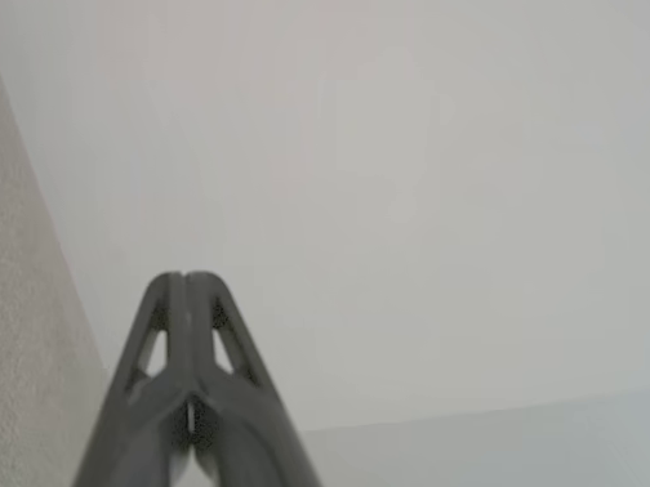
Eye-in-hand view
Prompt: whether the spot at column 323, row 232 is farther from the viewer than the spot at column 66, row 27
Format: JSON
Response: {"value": true}

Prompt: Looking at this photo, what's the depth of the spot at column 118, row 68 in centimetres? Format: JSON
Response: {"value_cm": 55.6}

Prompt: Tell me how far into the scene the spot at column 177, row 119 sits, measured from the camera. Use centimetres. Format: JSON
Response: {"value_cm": 59.7}

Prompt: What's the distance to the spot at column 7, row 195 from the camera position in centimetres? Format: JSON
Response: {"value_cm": 34.7}

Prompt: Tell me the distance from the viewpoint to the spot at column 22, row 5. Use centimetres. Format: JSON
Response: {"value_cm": 50.4}

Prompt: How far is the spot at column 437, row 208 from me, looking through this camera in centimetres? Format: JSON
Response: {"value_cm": 69.5}

